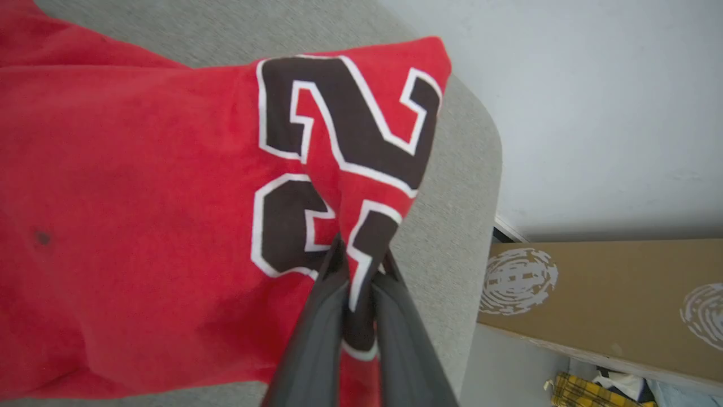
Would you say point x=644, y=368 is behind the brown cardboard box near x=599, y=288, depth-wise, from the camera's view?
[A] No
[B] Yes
A
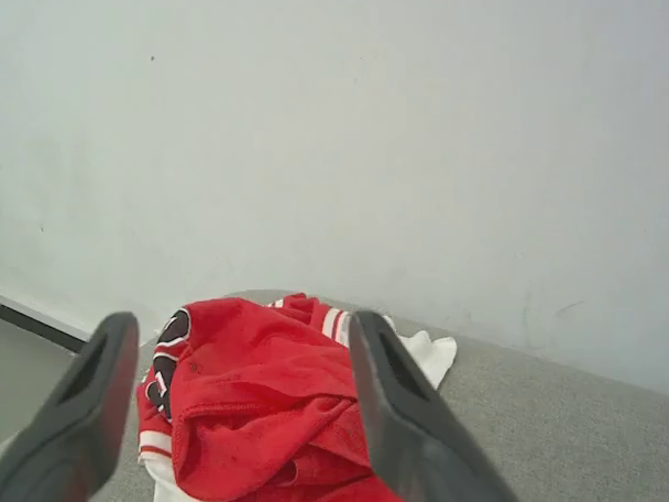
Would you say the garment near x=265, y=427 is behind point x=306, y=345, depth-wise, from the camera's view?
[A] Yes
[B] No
B
